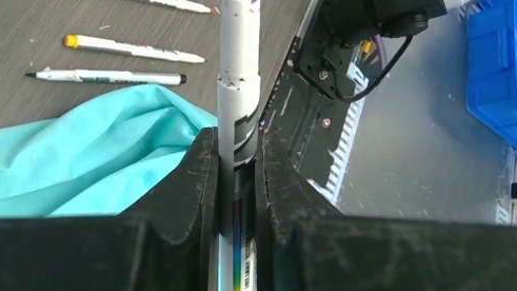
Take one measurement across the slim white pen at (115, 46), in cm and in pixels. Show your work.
Physical size ≈ 12.8 cm
Opposite edges: (65, 40), (204, 59)
Apparent size = √((204 - 65)² + (59 - 40)²) = 140 px
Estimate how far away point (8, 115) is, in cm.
32.5
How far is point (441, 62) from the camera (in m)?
0.715
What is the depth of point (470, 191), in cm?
67.8
